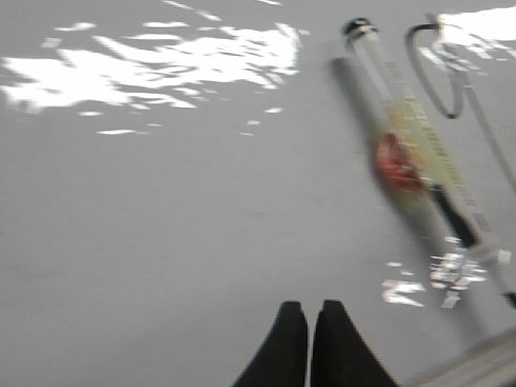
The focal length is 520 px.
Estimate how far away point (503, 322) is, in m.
0.242
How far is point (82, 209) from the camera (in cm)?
18.0
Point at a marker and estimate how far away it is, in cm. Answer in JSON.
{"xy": [414, 161], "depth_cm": 22.3}
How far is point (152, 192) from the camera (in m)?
0.191
